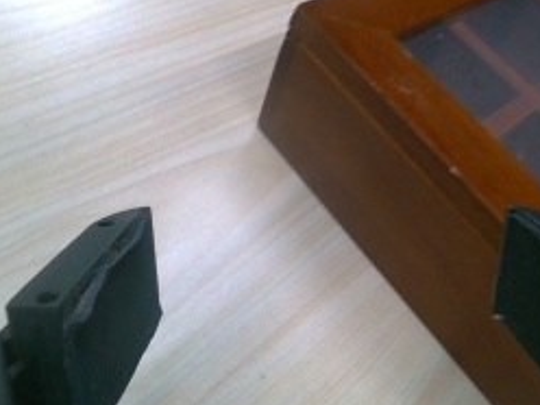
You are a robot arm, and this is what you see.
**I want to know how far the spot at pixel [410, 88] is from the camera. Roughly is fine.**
144 millimeters.

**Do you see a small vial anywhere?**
No.

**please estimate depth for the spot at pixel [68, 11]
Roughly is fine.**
208 millimeters.

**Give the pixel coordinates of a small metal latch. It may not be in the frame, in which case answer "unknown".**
unknown

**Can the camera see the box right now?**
Yes.

